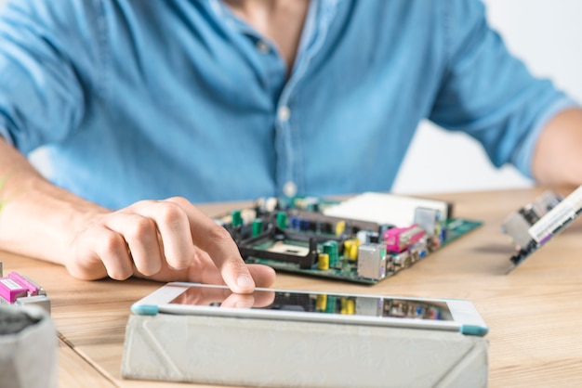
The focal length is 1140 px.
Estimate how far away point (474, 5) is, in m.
1.341
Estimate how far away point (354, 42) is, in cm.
127.0
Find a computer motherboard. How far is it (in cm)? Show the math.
Location: (343, 234)
Edge pixels: (218, 223), (481, 223)
Size in the image = 481 − 218 = 263 px
True size ≈ 19.9 cm
Distance = focal length × true size / size in the image = 1140 × 19.9 / 263 = 86.3 cm
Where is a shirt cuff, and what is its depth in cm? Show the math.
Location: (535, 133)
Edge pixels: (517, 168), (563, 97)
Size in the image = √((563 − 517)² + (168 − 97)²) = 85 px
True size ≈ 9.4 cm
Distance = focal length × true size / size in the image = 1140 × 9.4 / 85 = 126.1 cm
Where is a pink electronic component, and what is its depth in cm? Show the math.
Location: (402, 238)
Edge pixels: (385, 242), (424, 231)
Size in the image = √((424 − 385)² + (242 − 231)²) = 41 px
True size ≈ 3.0 cm
Distance = focal length × true size / size in the image = 1140 × 3.0 / 41 = 83.4 cm
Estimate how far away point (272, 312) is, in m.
0.654
